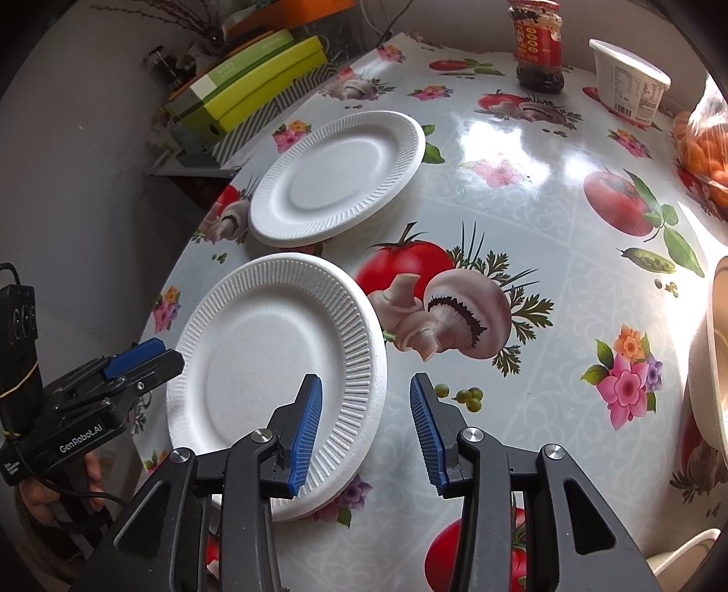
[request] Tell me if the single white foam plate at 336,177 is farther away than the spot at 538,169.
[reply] yes
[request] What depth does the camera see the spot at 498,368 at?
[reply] 13.0cm
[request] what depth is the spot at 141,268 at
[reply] 79.9cm
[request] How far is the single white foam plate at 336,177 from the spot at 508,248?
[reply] 15.7cm
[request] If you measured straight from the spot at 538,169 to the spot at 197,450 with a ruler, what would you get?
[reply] 32.9cm
